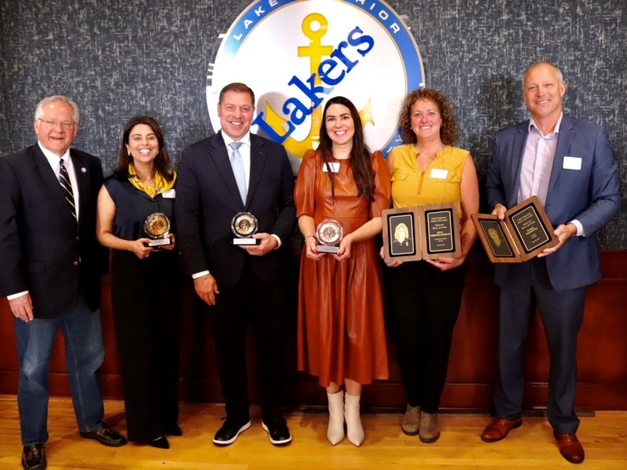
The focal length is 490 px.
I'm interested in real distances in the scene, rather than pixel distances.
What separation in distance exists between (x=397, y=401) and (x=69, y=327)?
180cm

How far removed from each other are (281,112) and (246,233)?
874 mm

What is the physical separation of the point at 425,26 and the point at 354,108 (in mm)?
784

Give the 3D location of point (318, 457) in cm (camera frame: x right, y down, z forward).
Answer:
(3, 107, 238)

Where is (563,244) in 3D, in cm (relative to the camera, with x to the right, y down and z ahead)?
(114, 4, 224)

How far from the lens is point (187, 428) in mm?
2676

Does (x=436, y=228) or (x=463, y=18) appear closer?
(x=436, y=228)

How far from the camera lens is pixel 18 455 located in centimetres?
247

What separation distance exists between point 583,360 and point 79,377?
8.87 ft

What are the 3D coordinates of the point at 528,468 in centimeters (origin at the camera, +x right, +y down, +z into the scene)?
(98, 107, 225)

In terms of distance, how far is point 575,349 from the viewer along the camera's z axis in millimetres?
2321

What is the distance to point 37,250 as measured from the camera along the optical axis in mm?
2247

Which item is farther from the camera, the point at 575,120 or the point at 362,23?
the point at 362,23

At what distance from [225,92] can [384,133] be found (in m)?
0.93

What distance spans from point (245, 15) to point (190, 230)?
129cm

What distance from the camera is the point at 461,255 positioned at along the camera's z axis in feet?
7.49

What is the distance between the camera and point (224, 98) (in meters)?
2.32

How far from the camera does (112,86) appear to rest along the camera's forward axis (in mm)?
2876

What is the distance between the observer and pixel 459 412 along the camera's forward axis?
278 centimetres

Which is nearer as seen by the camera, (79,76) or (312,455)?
(312,455)

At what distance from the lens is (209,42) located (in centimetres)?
279
